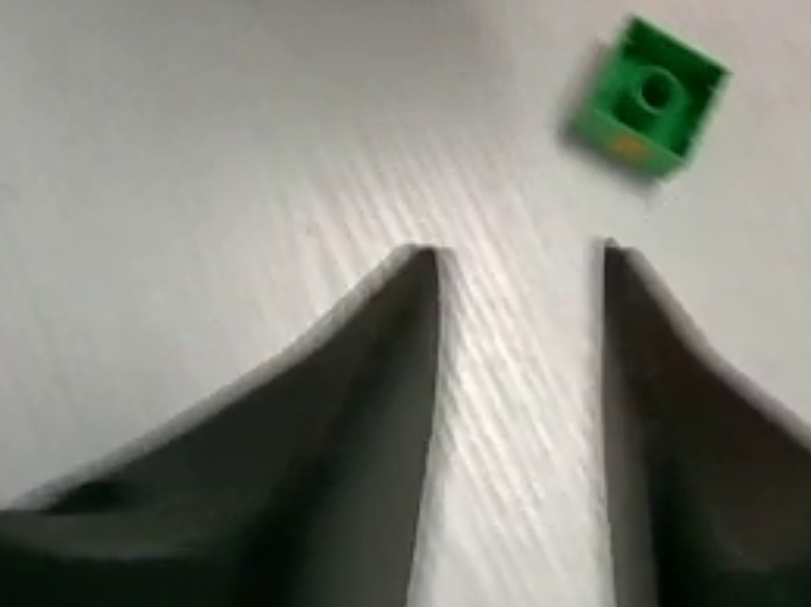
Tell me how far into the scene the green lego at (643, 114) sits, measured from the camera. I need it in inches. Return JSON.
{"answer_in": 13.1}
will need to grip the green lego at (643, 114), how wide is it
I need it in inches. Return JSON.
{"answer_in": 1.2}
